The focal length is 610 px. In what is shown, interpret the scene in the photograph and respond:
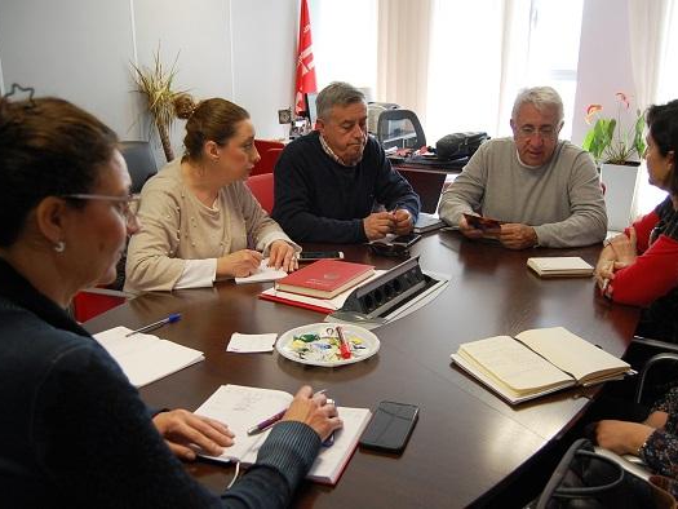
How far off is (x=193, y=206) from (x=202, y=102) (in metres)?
0.36

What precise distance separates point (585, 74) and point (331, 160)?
3.41 m

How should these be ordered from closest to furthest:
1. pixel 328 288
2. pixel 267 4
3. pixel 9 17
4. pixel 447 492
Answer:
pixel 447 492 → pixel 328 288 → pixel 9 17 → pixel 267 4

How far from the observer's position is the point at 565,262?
2.03 m

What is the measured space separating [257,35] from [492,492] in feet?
16.9

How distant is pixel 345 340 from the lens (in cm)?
144

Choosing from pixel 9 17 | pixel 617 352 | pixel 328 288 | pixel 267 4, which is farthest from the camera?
pixel 267 4

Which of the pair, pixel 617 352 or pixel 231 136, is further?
pixel 231 136

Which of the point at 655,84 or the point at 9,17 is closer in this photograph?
the point at 9,17

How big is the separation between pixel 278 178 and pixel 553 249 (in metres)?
1.15

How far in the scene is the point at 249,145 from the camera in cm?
209

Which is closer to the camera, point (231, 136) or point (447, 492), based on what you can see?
point (447, 492)

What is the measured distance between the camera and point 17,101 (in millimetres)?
763

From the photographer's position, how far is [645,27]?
4672 millimetres

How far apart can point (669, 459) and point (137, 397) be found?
3.32ft

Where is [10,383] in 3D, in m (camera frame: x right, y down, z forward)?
(-0.36, 0.14, 0.68)

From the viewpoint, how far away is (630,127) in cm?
496

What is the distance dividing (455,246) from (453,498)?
1.50 m

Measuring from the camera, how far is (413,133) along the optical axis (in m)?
4.61

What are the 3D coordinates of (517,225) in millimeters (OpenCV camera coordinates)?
(675, -110, 2291)

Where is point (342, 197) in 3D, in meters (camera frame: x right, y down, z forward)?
(0.02, -0.25, 2.66)

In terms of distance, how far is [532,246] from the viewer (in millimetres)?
2295

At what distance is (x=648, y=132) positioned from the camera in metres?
1.90
